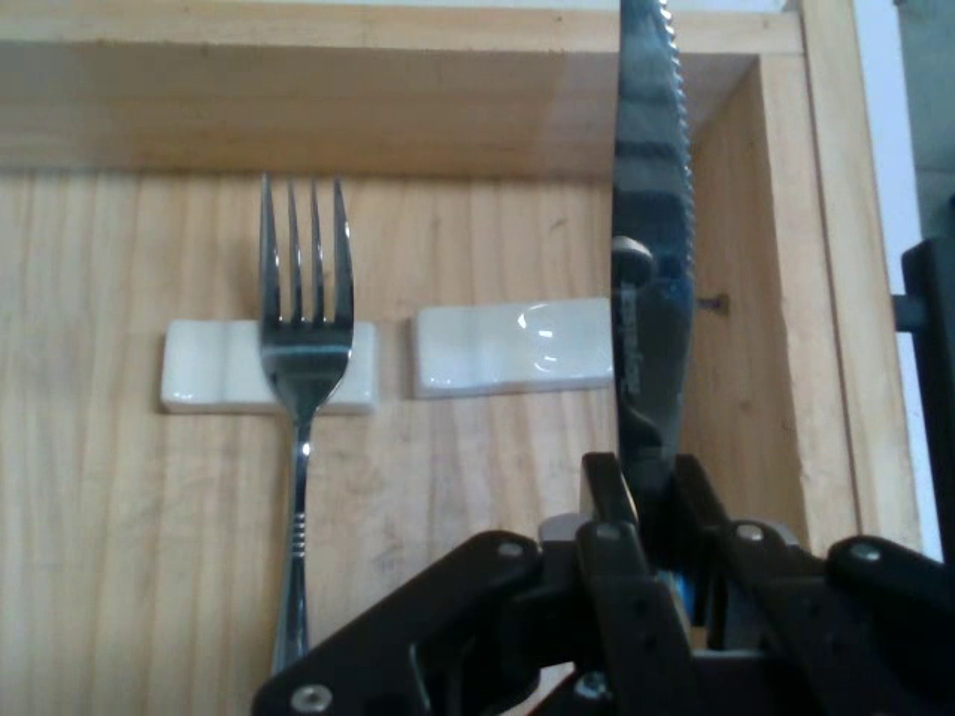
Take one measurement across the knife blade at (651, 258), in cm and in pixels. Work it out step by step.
Real size: about 1.5 cm
Opposite edges: (612, 258), (691, 258)
Size in the image = 691 - 612 = 79 px
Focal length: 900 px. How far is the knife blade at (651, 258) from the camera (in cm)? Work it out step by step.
Distance from the camera = focal length * real size / size in the image = 900 * 1.5 / 79 = 17.1 cm
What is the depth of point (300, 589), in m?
0.308
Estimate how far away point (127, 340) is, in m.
0.334
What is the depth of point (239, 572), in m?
0.317
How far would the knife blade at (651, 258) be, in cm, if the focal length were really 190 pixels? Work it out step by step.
Distance from the camera = focal length * real size / size in the image = 190 * 1.5 / 79 = 3.6 cm
